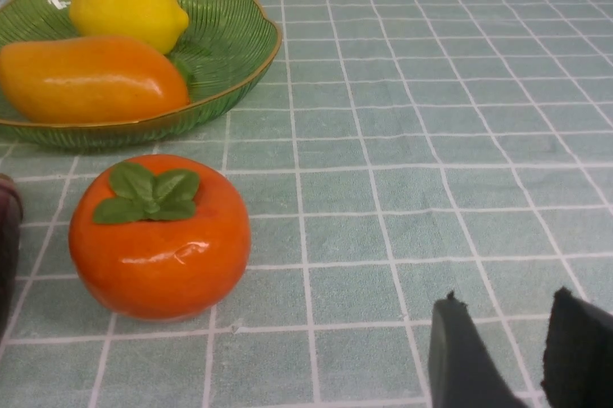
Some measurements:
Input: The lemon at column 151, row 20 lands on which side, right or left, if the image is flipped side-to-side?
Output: right
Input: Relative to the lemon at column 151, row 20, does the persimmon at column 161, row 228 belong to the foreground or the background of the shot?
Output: the foreground
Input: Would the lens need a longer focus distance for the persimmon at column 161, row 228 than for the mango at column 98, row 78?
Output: no
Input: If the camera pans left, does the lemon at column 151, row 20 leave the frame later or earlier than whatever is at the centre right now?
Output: later
